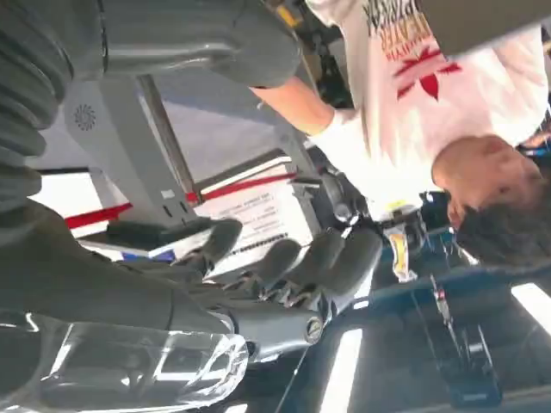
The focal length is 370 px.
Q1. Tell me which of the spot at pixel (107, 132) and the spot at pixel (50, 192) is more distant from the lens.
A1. the spot at pixel (50, 192)

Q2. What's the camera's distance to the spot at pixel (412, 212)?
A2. 197 centimetres

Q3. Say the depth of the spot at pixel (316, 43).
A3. 221 centimetres

